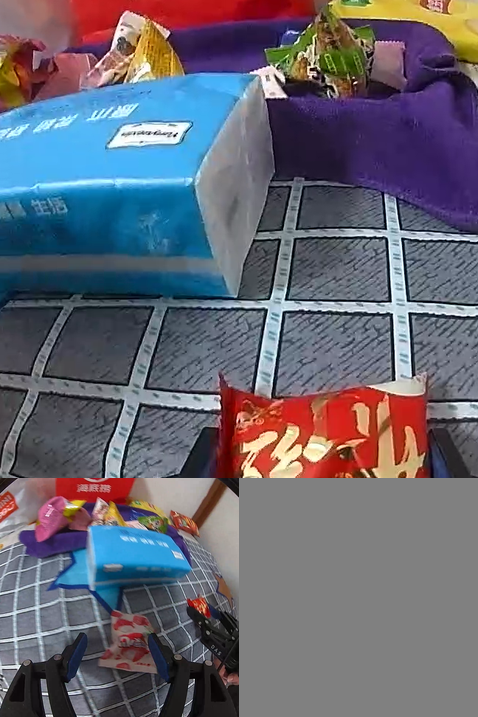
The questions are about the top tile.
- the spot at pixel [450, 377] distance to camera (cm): 12.1
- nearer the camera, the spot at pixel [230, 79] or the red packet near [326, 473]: red packet near [326, 473]
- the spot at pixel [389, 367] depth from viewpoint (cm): 12.8
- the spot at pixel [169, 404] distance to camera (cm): 13.4
